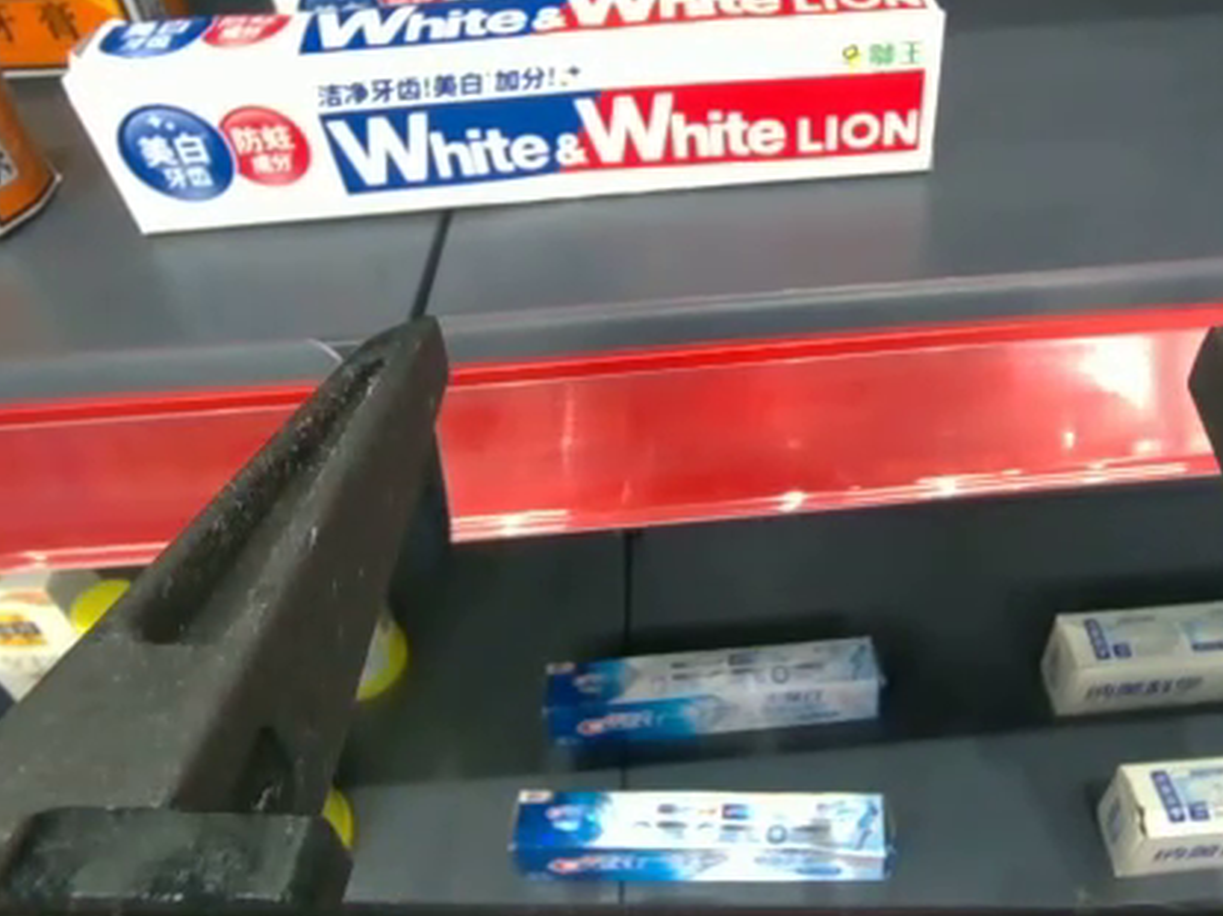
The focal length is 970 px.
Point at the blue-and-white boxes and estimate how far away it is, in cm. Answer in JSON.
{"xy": [705, 699], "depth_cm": 58.6}
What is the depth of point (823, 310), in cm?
21.9
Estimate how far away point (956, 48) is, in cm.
32.3
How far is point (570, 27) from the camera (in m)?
0.230
